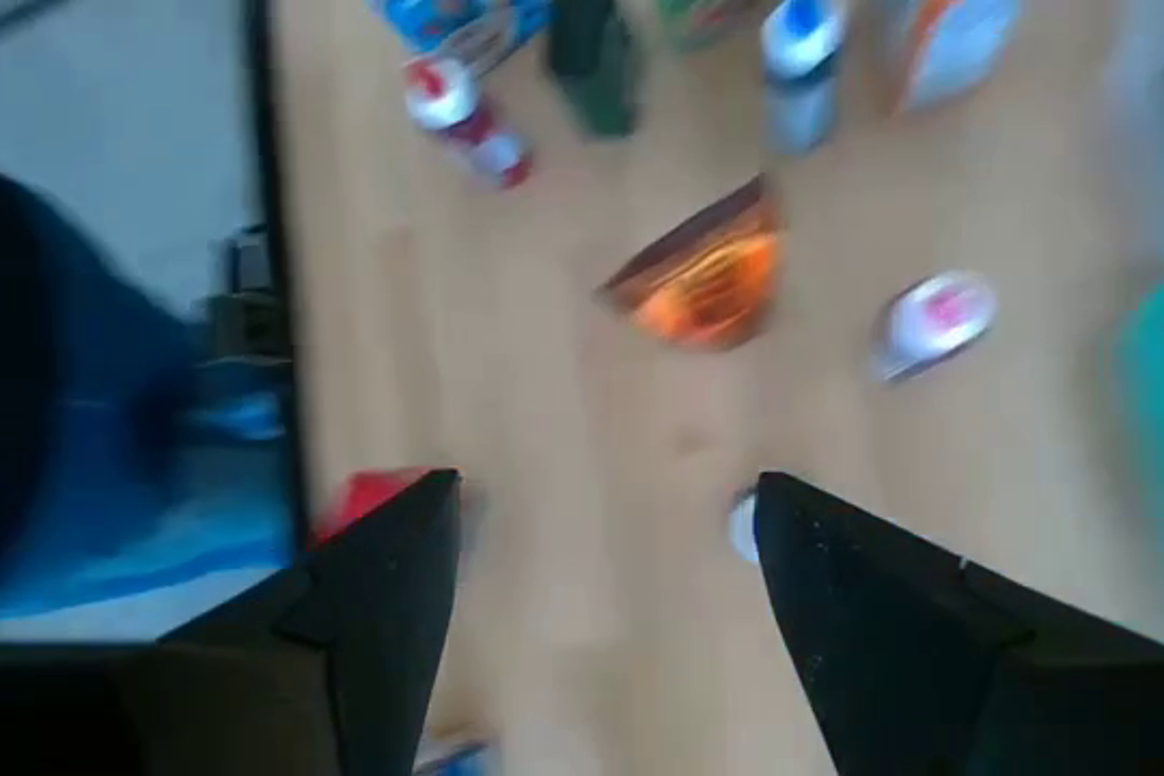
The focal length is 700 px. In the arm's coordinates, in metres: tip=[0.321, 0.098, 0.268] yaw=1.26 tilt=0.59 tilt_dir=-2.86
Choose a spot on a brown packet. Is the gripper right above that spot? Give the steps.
Brown packet: at (693, 287)
Going straight down, the gripper lands at: (753, 477)
Gap right in the image ≈ -0.018 m
Gap up in the image ≈ 0.085 m
Image right, in the arm's axes = (cos(yaw), sin(yaw)) = (cos(1.26), sin(1.26)) = (0.306, 0.952)
Image up, in the arm's axes = (-sin(yaw), cos(yaw)) = (-0.952, 0.306)
Move = gap right * image right + gap up * image up = -0.018 * (0.306, 0.952) + 0.085 * (-0.952, 0.306) = (-0.086, 0.009) m
Goal = tip + move = (0.321, 0.098) + (-0.086, 0.009) = (0.235, 0.107) m
Length of the move = sqrt((-0.086)^2 + 0.009^2) = 0.086 m
Lined up (within 0.02 m)? 0.086 >= 0.02, so no
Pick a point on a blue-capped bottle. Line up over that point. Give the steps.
Blue-capped bottle: at (798, 119)
Going straight down, the gripper lands at: (753, 477)
Gap right in the image ≈ 0.029 m
Gap up in the image ≈ 0.175 m
Image right, in the arm's axes = (cos(yaw), sin(yaw)) = (cos(1.26), sin(1.26)) = (0.306, 0.952)
Image up, in the arm's axes = (-sin(yaw), cos(yaw)) = (-0.952, 0.306)
Move = gap right * image right + gap up * image up = 0.029 * (0.306, 0.952) + 0.175 * (-0.952, 0.306) = (-0.158, 0.081) m
Goal = tip + move = (0.321, 0.098) + (-0.158, 0.081) = (0.163, 0.179) m
Length of the move = sqrt((-0.158)^2 + 0.081^2) = 0.178 m
Lined up to begin with (within 0.02 m)? 0.178 >= 0.02, so no
